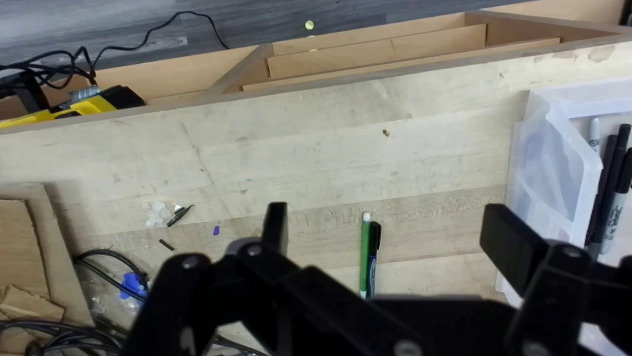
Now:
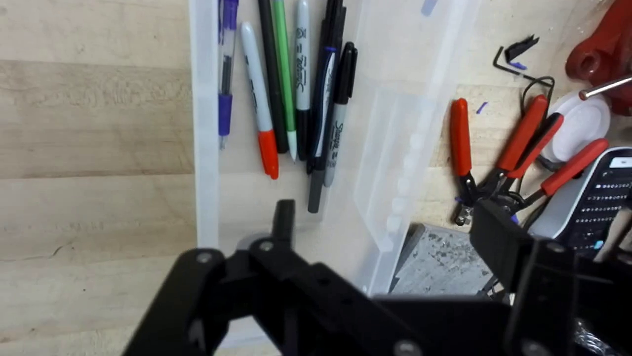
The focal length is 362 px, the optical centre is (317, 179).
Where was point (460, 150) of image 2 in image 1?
out of view
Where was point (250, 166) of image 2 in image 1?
hidden
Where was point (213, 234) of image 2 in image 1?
hidden
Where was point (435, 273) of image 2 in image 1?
out of view
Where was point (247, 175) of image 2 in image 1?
hidden
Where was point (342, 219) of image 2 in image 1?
hidden
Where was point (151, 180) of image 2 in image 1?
[462, 257]
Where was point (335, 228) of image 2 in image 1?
hidden
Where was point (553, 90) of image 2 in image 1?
out of view
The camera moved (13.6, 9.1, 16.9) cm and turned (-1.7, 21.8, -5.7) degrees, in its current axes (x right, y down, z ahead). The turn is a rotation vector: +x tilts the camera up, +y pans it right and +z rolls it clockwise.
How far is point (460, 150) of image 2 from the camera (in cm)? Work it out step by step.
Same point in image 1: out of view, so can't triangulate
Estimated depth: about 37.8 cm
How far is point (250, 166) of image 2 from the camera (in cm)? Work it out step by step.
Same point in image 1: hidden, so can't triangulate
Estimated depth: about 33.3 cm
